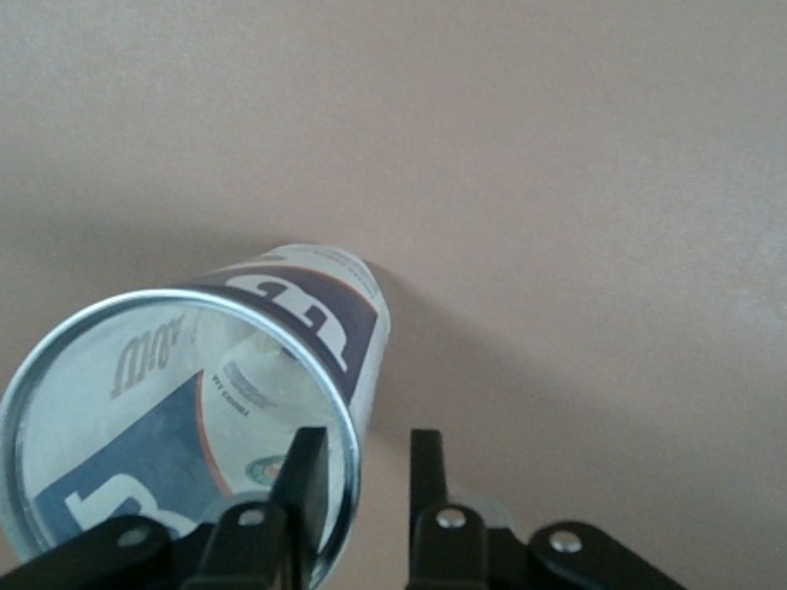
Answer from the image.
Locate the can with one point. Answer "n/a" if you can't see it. [294, 311]
